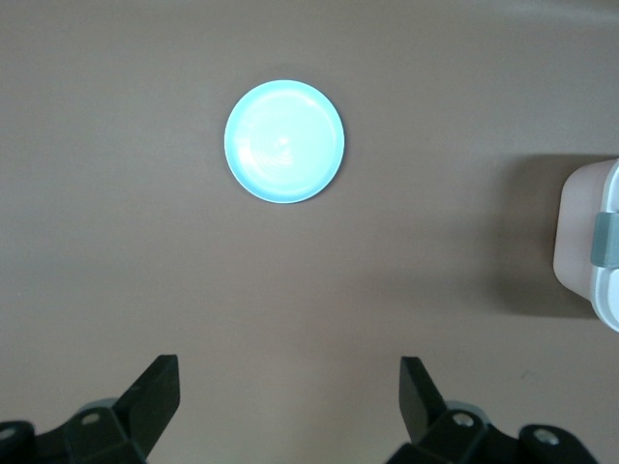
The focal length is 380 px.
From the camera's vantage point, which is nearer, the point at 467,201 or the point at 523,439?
the point at 523,439

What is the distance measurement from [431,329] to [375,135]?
1.075 ft

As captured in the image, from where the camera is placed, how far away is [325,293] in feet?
2.038

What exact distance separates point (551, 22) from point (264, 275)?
578 millimetres

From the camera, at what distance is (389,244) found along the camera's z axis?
604 millimetres

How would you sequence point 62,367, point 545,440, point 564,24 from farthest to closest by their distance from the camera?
point 62,367
point 564,24
point 545,440

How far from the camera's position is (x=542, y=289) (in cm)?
59.9

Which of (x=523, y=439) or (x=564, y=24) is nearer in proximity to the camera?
(x=523, y=439)

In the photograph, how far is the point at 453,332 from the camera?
24.32 inches

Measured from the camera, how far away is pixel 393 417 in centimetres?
64.5

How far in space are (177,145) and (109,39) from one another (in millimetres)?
194

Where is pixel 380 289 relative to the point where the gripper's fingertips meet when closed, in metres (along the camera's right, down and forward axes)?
(0.122, 0.025, 0.451)

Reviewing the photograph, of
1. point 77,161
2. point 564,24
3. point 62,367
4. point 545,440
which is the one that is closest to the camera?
point 545,440

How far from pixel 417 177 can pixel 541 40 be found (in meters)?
0.265

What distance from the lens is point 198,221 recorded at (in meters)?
0.618

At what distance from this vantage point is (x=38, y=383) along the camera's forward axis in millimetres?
678

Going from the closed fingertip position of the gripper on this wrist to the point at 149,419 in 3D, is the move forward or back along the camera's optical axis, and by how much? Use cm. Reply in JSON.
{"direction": "back", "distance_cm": 3.9}

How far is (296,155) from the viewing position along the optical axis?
588mm

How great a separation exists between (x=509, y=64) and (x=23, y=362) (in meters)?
0.958

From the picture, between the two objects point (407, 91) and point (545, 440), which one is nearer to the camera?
point (545, 440)

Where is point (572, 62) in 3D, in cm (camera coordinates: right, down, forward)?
(38.4, -25.7, 55.0)

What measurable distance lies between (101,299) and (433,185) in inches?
23.31

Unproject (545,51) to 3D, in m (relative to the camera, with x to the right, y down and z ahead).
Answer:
(0.345, -0.273, 0.550)

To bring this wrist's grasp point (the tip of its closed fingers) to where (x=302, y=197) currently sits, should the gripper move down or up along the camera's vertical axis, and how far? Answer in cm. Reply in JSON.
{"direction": "up", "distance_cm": 12.2}

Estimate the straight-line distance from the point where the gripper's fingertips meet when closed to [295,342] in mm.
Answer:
487

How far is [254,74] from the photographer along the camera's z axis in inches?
22.84

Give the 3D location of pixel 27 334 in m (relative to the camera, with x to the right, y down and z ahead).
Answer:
(-0.510, 0.177, 0.665)
